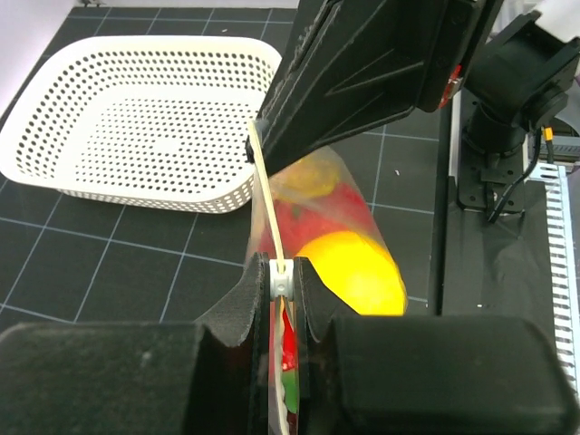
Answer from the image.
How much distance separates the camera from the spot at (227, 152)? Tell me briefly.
Depth: 19 inches.
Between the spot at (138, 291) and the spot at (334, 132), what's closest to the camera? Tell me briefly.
The spot at (334, 132), by the look of it.
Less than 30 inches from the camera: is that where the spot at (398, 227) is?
Yes.
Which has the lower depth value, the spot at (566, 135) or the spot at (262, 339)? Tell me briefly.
Should be the spot at (262, 339).
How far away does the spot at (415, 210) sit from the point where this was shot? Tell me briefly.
The camera is 16 inches from the spot at (415, 210).
